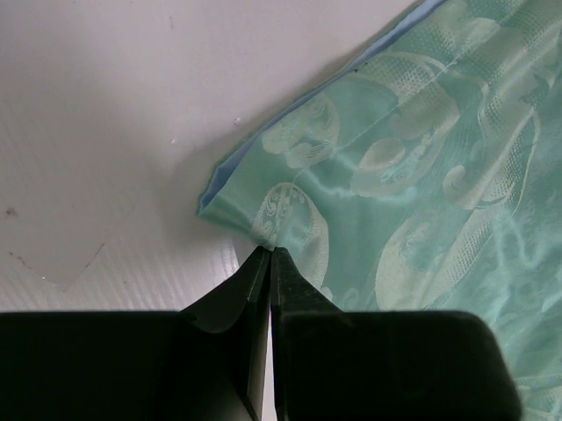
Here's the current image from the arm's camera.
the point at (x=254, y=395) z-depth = 7.8 cm
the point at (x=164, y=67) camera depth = 12.7 cm
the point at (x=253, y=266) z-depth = 11.6 cm
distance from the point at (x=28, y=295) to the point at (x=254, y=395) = 10.2 cm
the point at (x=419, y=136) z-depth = 16.1 cm
